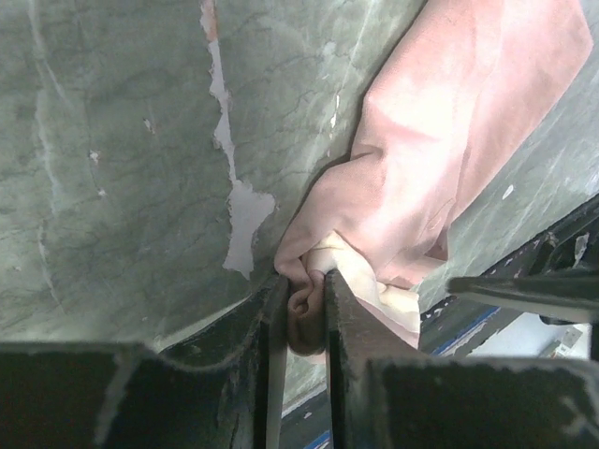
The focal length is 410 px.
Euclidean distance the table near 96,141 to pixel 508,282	13.1cm
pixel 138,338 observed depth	12.8cm
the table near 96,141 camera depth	9.1cm
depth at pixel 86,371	3.4cm
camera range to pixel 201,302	13.6cm
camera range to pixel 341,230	14.3cm
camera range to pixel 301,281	13.9cm
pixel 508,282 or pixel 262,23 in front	Pixel 262,23
